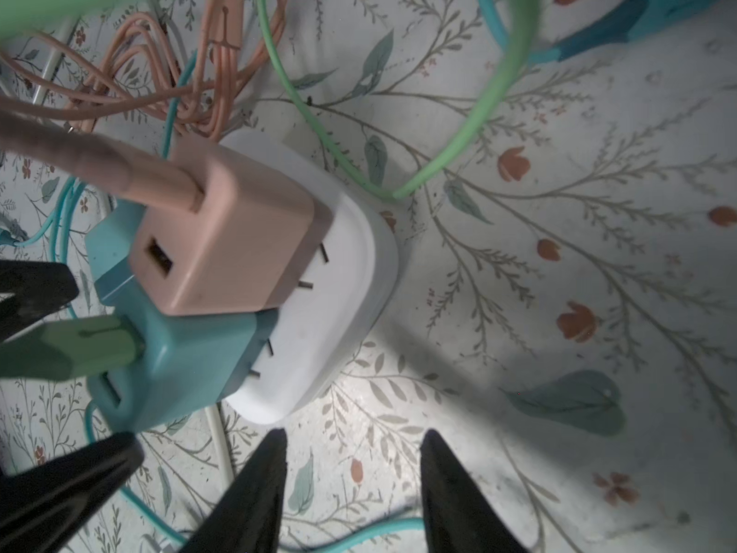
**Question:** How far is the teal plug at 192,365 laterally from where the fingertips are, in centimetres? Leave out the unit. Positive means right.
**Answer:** -4.6

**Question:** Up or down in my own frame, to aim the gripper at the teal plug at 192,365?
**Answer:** up

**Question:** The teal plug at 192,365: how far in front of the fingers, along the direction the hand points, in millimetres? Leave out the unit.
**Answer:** 8

